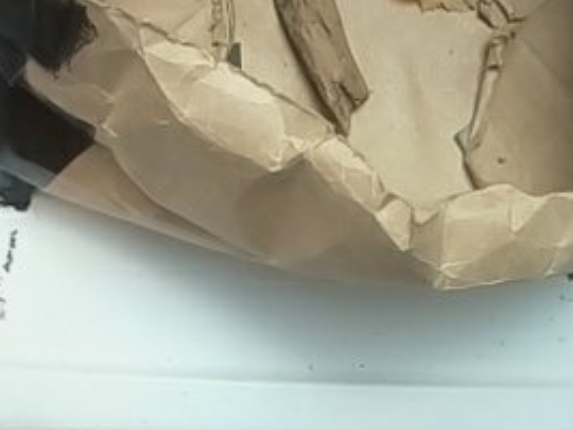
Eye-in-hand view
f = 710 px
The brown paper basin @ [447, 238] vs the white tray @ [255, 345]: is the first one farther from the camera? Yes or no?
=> no
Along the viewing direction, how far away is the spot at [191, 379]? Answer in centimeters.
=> 27.2 centimeters
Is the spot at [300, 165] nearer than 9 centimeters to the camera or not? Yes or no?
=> no
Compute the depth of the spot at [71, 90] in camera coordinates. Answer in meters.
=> 0.184 meters
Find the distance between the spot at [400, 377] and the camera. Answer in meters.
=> 0.279 meters
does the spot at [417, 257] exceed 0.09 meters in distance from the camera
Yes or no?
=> yes
